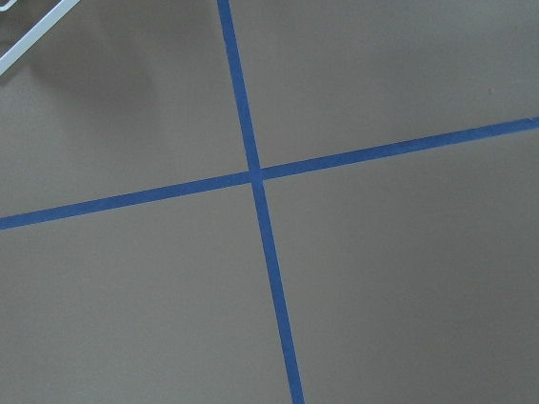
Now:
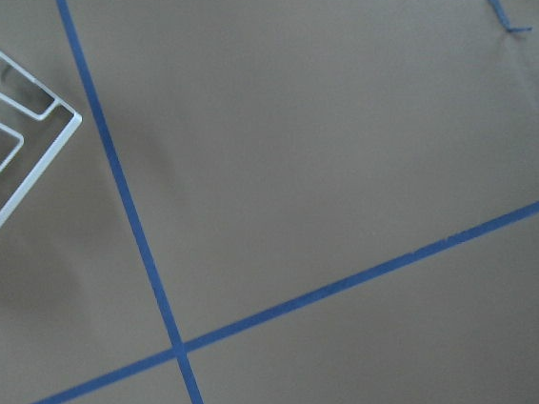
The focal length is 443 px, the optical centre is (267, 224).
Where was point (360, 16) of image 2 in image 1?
out of view
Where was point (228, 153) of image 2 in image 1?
out of view
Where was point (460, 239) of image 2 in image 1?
out of view
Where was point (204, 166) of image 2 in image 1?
out of view
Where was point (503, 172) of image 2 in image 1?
out of view
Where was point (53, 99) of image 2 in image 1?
out of view
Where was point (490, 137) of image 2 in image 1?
out of view
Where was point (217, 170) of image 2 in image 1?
out of view
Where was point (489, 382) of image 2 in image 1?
out of view
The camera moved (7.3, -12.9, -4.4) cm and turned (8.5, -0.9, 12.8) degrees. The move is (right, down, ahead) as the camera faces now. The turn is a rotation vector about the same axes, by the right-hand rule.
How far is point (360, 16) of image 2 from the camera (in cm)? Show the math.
In image 1: out of view, so can't triangulate
Depth by eye: about 45.6 cm
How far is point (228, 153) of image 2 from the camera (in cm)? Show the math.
In image 1: out of view, so can't triangulate
Depth by eye: about 44.4 cm
